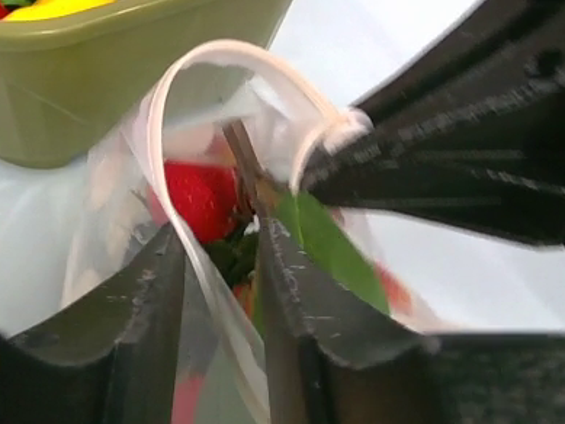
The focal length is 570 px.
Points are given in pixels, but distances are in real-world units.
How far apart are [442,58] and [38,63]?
0.192m

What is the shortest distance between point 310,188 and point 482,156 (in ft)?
0.168

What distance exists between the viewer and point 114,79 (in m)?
0.306

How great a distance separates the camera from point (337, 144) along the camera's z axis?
0.178 meters

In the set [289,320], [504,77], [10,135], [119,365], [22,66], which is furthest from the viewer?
[10,135]

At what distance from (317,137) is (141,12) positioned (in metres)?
0.133

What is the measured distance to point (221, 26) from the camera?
327 mm

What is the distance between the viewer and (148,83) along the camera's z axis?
0.336 meters

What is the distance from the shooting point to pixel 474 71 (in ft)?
0.511

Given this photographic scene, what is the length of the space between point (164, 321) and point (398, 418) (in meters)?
0.065

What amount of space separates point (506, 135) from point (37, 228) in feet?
0.997

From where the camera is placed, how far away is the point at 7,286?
34.3cm

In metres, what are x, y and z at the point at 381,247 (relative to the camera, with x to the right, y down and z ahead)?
(0.073, 0.026, 0.438)

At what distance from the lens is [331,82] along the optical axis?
0.494 metres

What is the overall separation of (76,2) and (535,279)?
39.1 cm

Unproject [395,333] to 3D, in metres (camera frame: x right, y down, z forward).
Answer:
(0.016, 0.017, 0.082)

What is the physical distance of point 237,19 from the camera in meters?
0.330

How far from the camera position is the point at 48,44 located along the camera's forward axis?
24.3 centimetres

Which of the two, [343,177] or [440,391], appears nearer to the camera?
[440,391]

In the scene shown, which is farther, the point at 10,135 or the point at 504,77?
the point at 10,135

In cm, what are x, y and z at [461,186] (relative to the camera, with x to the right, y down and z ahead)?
(5.4, -0.8, 17.9)

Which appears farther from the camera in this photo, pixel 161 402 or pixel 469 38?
pixel 469 38

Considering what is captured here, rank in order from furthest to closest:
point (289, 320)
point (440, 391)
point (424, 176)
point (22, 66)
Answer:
point (22, 66), point (424, 176), point (289, 320), point (440, 391)
